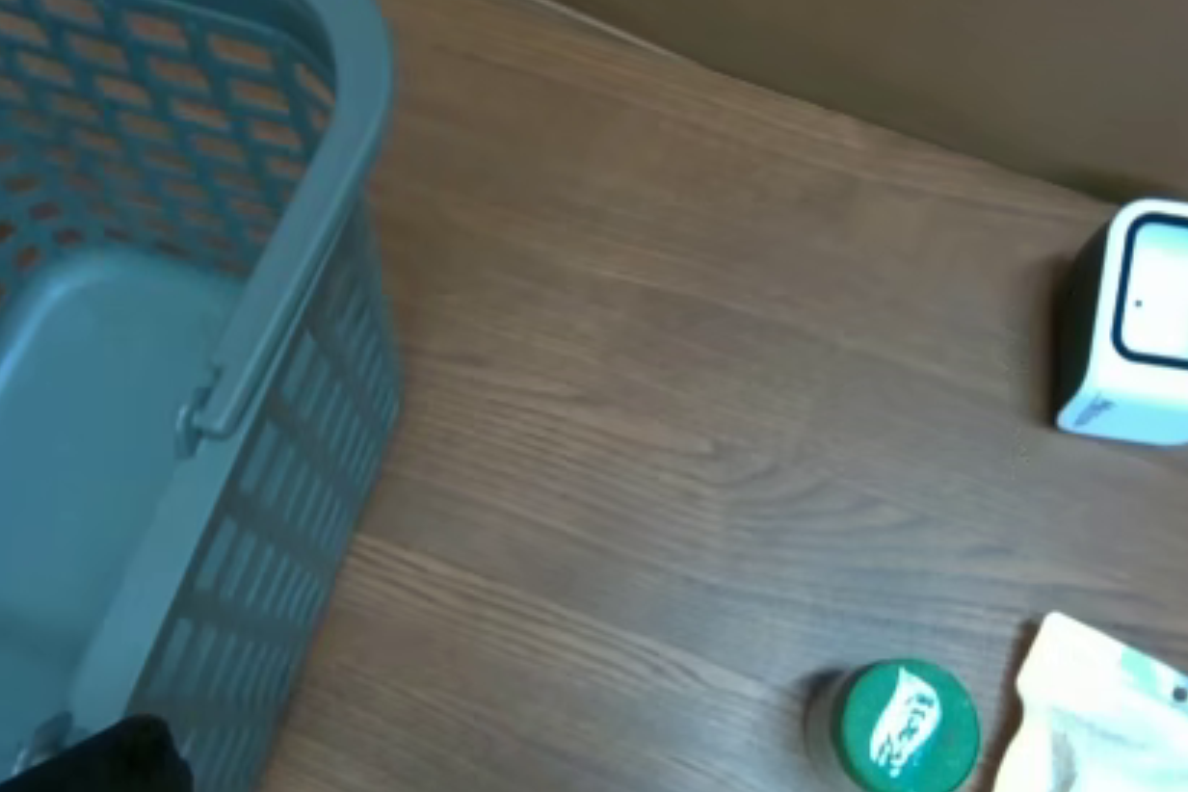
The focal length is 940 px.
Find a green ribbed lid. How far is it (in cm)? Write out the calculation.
Location: (906, 721)
Opposite edges: (833, 731), (978, 731)
Size in the image = 978 - 833 = 145 px
Physical size ~ 6.8 cm
Depth = focal length * physical size / size in the image = 940 * 6.8 / 145 = 44.1 cm
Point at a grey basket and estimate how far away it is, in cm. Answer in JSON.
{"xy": [65, 345], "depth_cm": 53.7}
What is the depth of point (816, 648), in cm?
52.8
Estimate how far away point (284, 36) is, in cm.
32.6
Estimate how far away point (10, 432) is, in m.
0.520
